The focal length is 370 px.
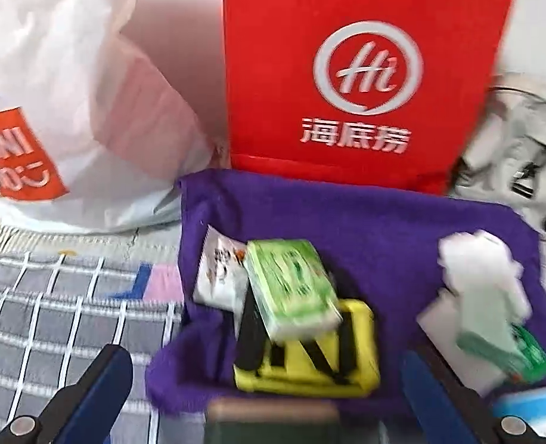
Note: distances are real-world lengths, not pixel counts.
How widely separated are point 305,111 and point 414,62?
0.102 m

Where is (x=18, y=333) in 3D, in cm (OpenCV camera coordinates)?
(-22.6, 9.5, 25.7)

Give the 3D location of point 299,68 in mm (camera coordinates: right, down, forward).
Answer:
(21, -122, 273)

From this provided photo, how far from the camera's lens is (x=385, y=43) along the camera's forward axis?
0.249 m

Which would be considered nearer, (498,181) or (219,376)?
(219,376)

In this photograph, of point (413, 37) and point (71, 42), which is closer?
point (71, 42)

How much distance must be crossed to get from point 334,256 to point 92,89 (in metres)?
0.245

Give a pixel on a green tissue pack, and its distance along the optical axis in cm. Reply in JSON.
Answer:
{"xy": [292, 289], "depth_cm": 25.0}

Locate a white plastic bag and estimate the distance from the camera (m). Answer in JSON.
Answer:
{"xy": [36, 74], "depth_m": 0.181}

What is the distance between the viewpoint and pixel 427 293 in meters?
0.314

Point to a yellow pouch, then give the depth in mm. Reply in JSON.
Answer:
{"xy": [316, 354], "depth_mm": 255}

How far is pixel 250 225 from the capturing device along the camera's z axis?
0.346 m

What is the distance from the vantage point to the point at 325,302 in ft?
0.828

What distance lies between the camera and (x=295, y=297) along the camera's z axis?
0.806ft

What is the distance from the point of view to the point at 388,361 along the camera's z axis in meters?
0.268

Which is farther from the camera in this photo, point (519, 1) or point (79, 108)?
point (519, 1)

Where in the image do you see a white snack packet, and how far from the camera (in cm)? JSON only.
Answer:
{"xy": [220, 271], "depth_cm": 28.9}

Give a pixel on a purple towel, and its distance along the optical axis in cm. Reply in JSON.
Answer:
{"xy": [363, 217], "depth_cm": 35.6}

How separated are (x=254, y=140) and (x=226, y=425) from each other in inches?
9.53

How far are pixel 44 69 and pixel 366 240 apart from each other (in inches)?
12.09

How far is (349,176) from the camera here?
351 mm

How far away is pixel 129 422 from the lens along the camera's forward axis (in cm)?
22.5

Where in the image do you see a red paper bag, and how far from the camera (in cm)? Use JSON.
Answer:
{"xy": [363, 62], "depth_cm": 26.2}
